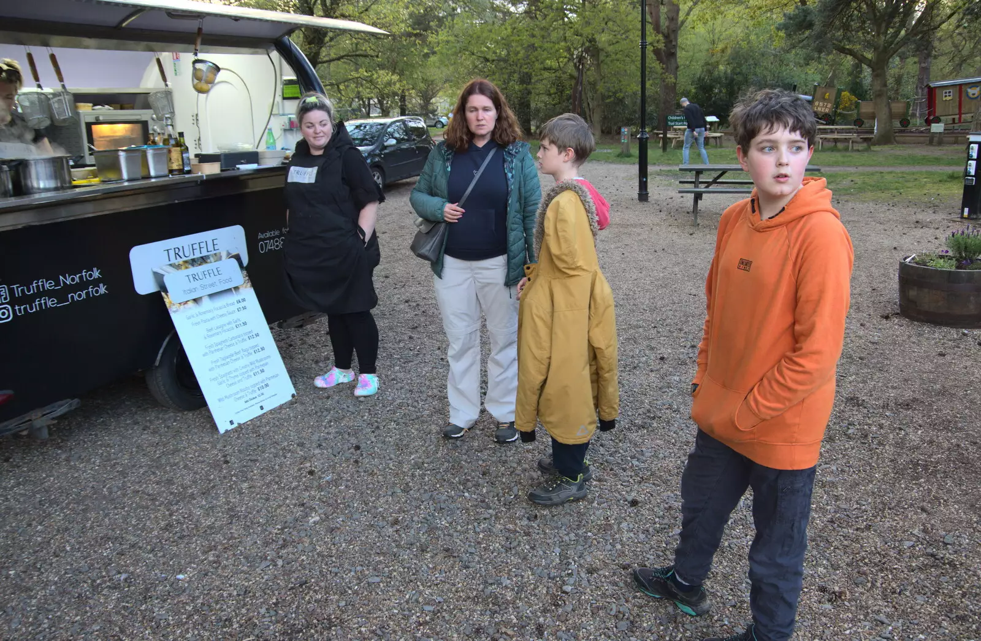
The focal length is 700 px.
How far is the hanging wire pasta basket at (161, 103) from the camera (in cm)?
614.5
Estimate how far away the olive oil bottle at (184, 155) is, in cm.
475.4
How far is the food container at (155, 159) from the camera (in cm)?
435.5
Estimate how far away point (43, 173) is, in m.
3.789
